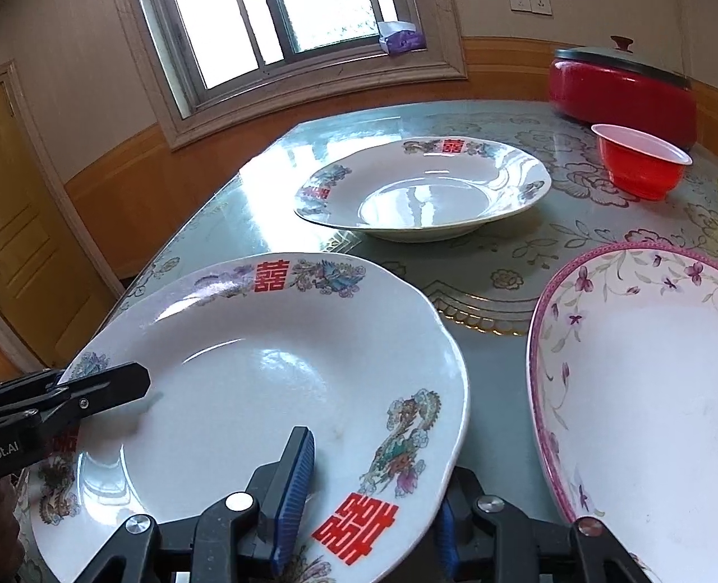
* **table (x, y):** (237,190)
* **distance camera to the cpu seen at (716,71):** Cpu not found
